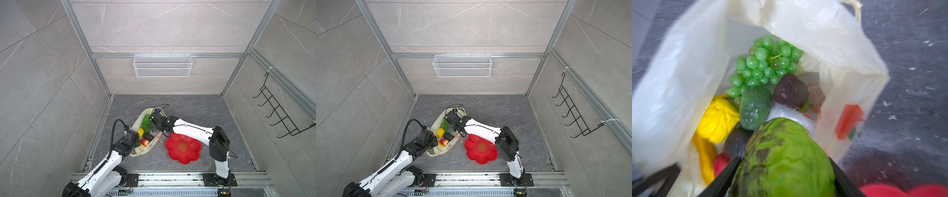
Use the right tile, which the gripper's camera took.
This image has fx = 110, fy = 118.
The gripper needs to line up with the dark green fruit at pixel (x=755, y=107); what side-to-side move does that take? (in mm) 43 millimeters left
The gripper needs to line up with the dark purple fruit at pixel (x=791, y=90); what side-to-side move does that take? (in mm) 14 millimeters right
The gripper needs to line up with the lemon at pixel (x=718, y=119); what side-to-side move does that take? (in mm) 104 millimeters left
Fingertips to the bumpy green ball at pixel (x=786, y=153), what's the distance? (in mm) about 40 millimeters
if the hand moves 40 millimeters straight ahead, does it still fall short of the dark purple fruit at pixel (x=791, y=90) yes
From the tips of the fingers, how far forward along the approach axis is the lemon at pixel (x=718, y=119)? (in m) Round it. about 0.09 meters
